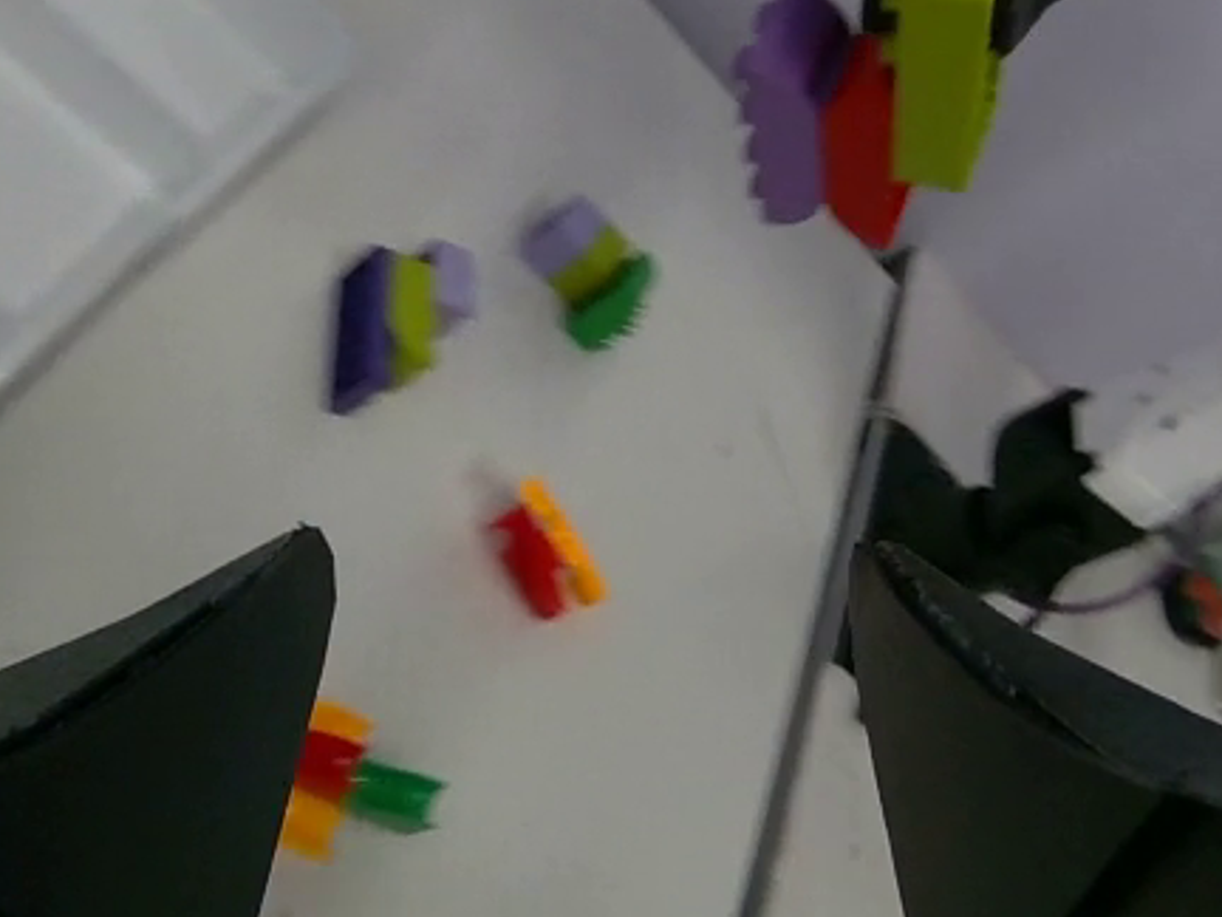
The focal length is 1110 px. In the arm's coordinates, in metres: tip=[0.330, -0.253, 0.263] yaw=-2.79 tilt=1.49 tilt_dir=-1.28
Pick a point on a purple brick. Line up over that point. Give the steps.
Purple brick: pixel (787, 72)
Going straight down, the gripper lands at: (28, 856)
Gap right in the image ≈ 0.062 m
Gap up in the image ≈ 0.157 m
Image right, in the arm's axes = (cos(yaw), sin(yaw)) = (cos(-2.79), sin(-2.79)) = (-0.939, -0.344)
Image up, in the arm's axes = (-sin(yaw), cos(yaw)) = (0.344, -0.939)
Move = gap right × image right + gap up × image up = 0.062 × (-0.939, -0.344) + 0.157 × (0.344, -0.939) = (-0.004, -0.169) m
Target = tip + move = (0.330, -0.253) + (-0.004, -0.169) = (0.326, -0.422) m
Length of the move = √((-0.004)² + (-0.169)²) = 0.169 m
Lined up already (within 0.02 m)? 0.169 ≥ 0.02, so no
